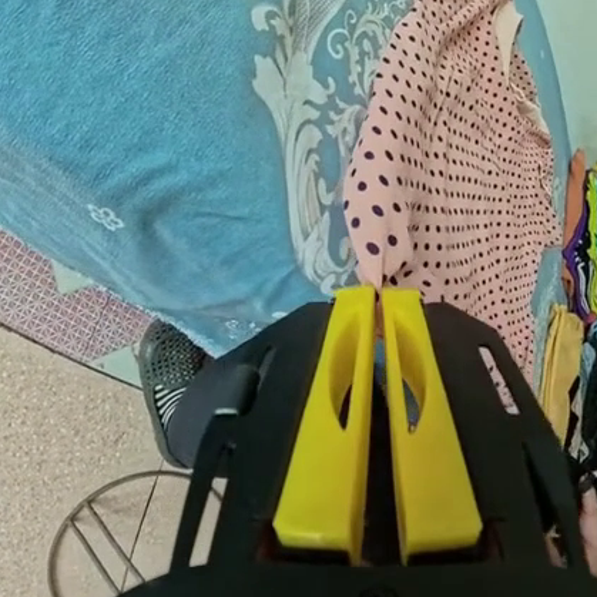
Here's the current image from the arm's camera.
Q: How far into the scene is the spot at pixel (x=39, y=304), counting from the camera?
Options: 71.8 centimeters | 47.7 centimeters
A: 71.8 centimeters
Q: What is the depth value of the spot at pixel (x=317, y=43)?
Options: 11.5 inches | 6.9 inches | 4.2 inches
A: 11.5 inches
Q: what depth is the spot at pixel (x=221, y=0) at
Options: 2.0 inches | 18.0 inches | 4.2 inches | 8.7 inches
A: 8.7 inches
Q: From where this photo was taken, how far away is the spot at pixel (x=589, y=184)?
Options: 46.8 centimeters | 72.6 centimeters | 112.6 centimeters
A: 112.6 centimeters
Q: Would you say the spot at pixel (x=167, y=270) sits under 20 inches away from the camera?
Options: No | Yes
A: Yes
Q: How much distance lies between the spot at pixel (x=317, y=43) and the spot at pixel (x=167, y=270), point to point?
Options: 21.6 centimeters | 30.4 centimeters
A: 21.6 centimeters
